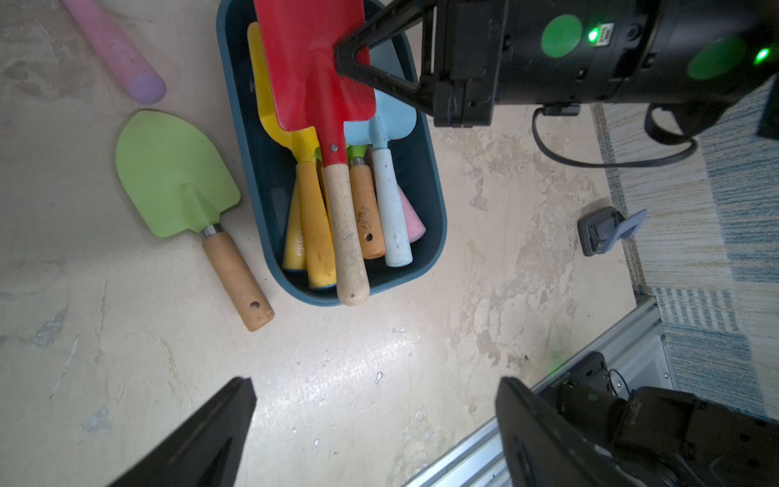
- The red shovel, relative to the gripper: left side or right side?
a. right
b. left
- b.
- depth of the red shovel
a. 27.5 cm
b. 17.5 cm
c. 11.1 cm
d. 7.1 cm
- b.
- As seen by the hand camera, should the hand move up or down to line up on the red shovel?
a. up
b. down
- a.
